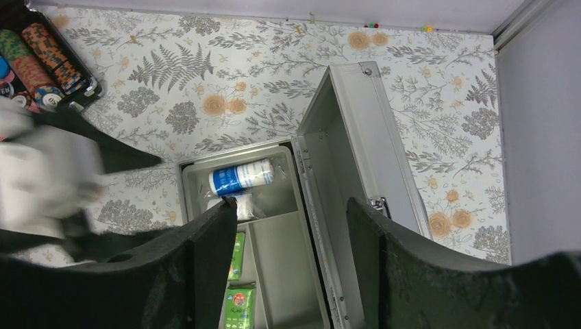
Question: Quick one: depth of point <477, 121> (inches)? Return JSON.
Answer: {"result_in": 20}

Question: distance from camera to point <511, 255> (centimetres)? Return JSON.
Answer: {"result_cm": 47}

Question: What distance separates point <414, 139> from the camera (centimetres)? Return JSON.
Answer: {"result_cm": 51}

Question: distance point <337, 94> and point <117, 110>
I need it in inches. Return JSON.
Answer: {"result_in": 18}

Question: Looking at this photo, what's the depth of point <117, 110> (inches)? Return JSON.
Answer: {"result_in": 21}

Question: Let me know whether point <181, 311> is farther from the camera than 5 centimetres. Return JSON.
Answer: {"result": true}

